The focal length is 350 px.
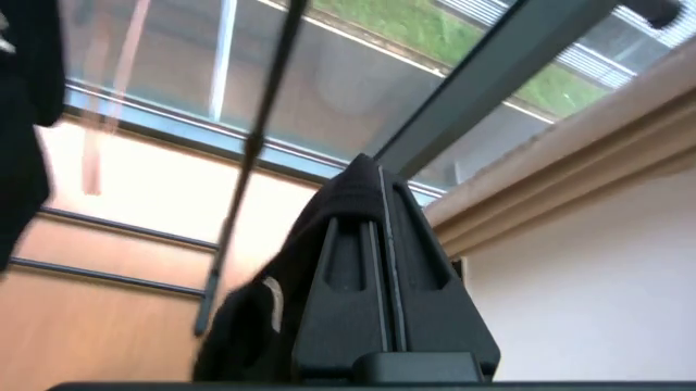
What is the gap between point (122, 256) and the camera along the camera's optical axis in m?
0.937

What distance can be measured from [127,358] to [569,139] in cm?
113.3

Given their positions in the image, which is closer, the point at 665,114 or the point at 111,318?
the point at 665,114

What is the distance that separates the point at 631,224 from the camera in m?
0.692

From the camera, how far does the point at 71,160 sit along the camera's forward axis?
0.948 metres

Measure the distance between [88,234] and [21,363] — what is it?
0.321 metres

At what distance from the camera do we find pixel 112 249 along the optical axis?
93.3cm

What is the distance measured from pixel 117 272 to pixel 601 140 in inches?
45.10

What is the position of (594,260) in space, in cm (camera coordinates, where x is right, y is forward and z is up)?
(52.6, 74.7, -13.8)

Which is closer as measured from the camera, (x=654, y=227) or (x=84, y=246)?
(x=654, y=227)

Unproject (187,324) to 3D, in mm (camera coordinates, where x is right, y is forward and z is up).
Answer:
(-433, 952, -350)

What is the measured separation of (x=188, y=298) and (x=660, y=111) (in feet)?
3.625

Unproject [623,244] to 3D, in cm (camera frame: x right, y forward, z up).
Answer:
(55.1, 69.9, -9.9)

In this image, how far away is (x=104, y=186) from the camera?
0.960 metres

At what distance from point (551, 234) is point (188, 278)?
95.6 centimetres

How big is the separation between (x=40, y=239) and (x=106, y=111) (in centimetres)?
39.1

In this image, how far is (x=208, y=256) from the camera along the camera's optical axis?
3.324 feet

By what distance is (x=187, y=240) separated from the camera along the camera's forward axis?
100.0cm

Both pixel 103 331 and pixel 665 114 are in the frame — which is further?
pixel 103 331

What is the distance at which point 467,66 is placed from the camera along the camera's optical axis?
2.568ft

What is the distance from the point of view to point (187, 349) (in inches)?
37.01
